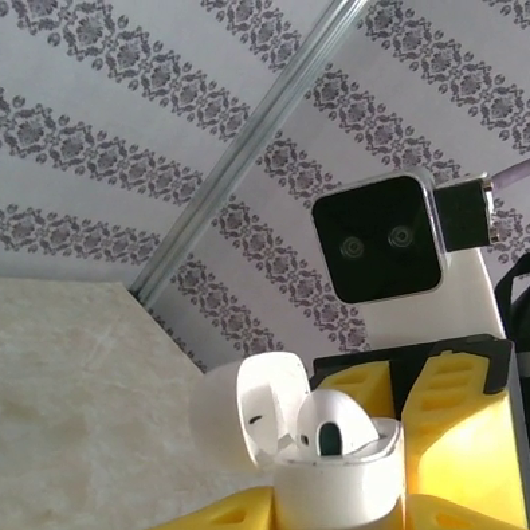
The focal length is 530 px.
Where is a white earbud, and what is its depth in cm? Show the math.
Position in the image: (334, 428)
Endpoints: (332, 391), (338, 455)
Size in the image = √((338 - 332)² + (455 - 391)²) = 64 px
Physical size ≈ 1.1 cm
Distance from the camera = focal length × physical size / size in the image = 530 × 1.1 / 64 = 9.1 cm
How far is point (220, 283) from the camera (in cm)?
93.9
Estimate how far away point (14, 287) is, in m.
0.70
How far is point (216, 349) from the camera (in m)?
0.94
